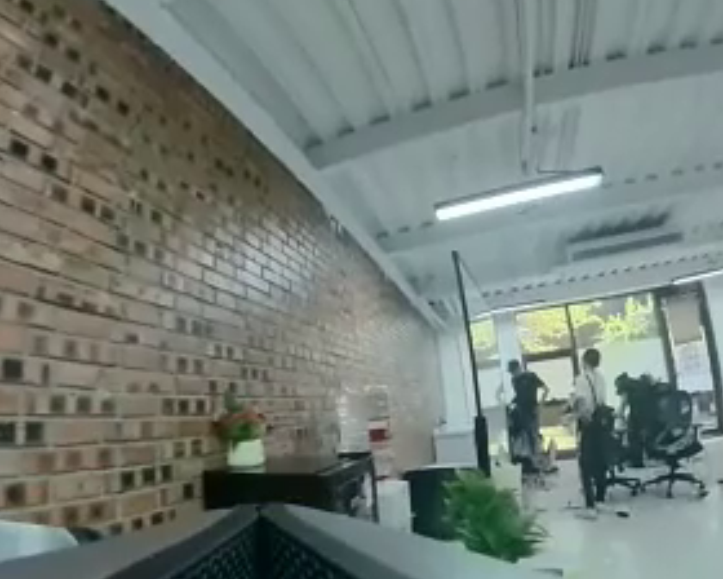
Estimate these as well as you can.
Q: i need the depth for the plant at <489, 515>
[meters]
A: ~0.732 m
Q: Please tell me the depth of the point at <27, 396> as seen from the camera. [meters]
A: ~0.562 m
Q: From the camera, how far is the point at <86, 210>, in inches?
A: ~31.1 in
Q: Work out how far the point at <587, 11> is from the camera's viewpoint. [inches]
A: ~68.2 in
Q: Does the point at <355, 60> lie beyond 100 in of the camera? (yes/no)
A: No
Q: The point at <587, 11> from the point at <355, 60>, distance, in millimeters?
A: ~1246 mm
